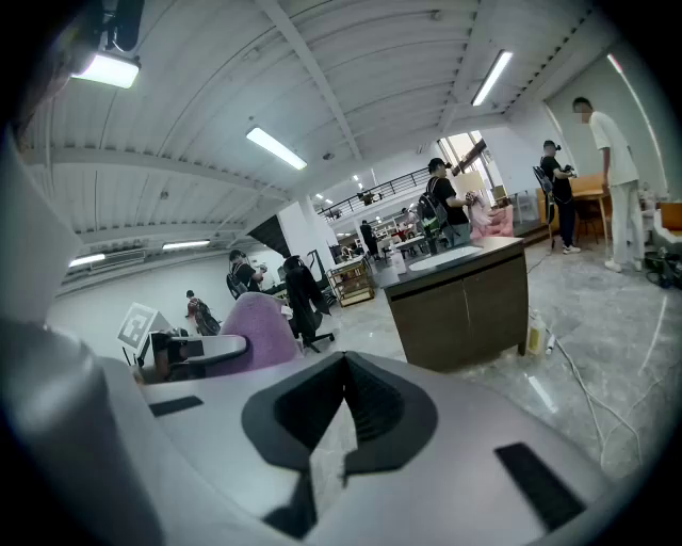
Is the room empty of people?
No, several people are there.
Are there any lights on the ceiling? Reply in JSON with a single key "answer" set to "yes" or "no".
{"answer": "yes"}
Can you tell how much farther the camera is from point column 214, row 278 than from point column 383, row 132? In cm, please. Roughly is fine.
152
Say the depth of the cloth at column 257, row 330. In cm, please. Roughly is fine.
21
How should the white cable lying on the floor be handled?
Lift it gently, without yanking.
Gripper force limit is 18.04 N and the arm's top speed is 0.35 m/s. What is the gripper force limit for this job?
The gripper force limit is 18.04 N.
